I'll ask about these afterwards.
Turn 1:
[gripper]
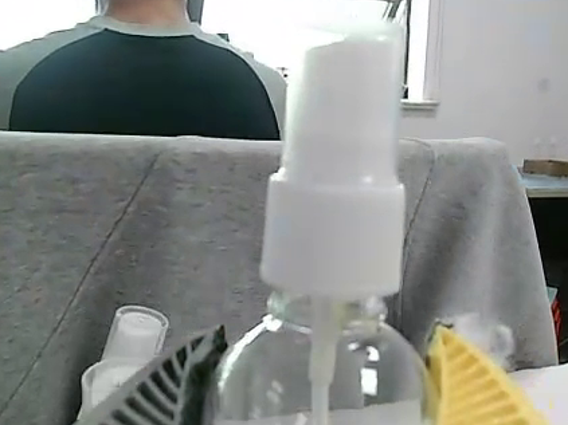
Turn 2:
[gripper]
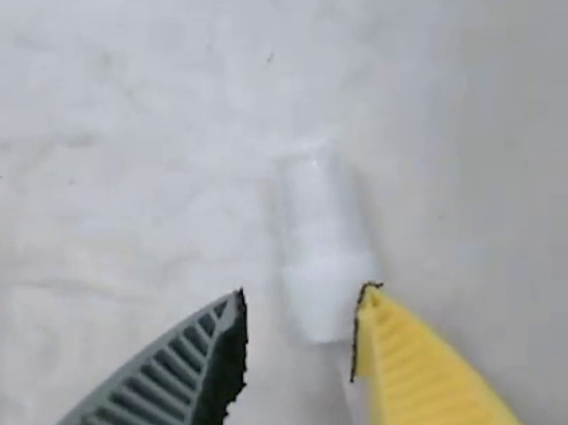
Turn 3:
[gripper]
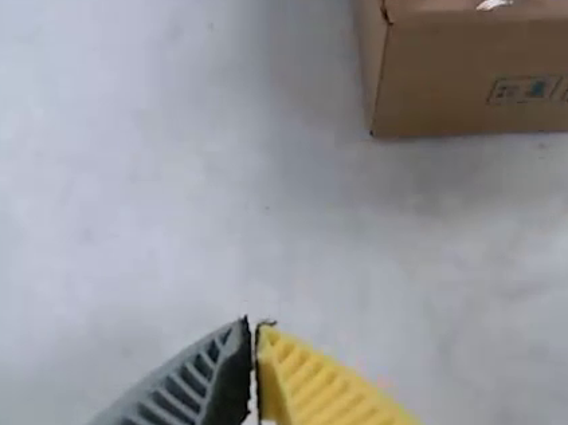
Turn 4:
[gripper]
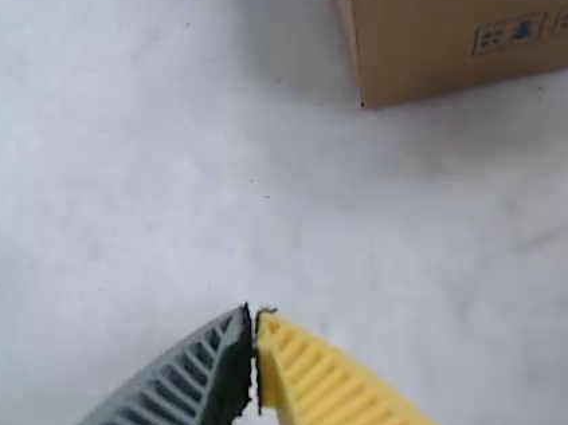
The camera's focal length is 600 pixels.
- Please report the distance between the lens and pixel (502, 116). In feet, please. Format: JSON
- {"value_ft": 0.6}
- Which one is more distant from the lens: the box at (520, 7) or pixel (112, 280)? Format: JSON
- {"value": "pixel (112, 280)"}
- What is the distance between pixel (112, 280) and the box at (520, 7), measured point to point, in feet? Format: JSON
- {"value_ft": 0.5}
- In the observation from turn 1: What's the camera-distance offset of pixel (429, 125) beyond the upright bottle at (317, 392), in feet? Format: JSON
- {"value_ft": 8.2}
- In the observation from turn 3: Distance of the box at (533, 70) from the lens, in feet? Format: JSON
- {"value_ft": 0.6}
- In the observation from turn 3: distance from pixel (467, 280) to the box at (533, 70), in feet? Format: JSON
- {"value_ft": 0.2}
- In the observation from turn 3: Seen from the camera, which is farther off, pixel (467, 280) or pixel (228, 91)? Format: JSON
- {"value": "pixel (228, 91)"}
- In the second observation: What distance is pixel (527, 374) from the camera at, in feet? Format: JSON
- {"value_ft": 0.5}
